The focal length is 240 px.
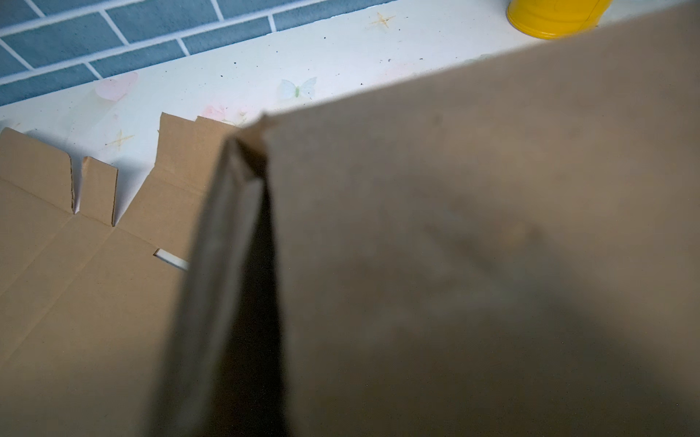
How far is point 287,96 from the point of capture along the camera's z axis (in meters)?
0.268

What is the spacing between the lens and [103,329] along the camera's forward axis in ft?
0.591

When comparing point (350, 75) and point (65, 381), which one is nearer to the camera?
point (65, 381)

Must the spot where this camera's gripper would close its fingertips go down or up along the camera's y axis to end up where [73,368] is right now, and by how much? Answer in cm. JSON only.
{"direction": "down", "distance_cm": 3.3}

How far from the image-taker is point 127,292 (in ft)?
0.624

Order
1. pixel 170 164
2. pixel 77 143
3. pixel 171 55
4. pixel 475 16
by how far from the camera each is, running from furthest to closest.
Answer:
pixel 171 55 → pixel 475 16 → pixel 77 143 → pixel 170 164

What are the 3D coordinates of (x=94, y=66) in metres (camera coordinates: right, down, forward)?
(-0.332, -0.219, 0.332)

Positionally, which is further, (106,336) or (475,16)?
(475,16)

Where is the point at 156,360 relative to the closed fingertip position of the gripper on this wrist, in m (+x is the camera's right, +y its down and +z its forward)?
(-0.125, 0.026, 0.073)

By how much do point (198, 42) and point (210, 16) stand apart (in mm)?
38

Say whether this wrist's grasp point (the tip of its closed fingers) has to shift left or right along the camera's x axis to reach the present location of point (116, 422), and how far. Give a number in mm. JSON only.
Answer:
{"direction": "left", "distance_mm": 142}

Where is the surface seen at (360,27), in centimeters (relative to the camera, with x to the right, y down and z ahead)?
(2.5, -24.8, 30.7)

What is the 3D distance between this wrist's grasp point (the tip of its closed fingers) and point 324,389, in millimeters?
30

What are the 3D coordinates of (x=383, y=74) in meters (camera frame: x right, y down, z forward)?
(0.048, -0.168, 0.269)

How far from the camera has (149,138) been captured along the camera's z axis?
260 mm

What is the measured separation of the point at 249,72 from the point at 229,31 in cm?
10.4

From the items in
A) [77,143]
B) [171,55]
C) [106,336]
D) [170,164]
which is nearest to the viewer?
[106,336]

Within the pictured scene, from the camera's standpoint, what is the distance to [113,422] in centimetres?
15.5

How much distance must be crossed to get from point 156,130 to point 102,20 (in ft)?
0.548

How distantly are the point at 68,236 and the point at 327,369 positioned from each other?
0.261 metres

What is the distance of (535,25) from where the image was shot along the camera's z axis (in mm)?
264

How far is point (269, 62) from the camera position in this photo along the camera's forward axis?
0.971 feet

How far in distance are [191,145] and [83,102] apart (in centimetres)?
21.2

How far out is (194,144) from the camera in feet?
0.699

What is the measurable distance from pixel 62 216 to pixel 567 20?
52.3 centimetres

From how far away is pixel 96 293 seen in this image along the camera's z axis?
0.192m

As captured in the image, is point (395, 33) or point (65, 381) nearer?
point (65, 381)
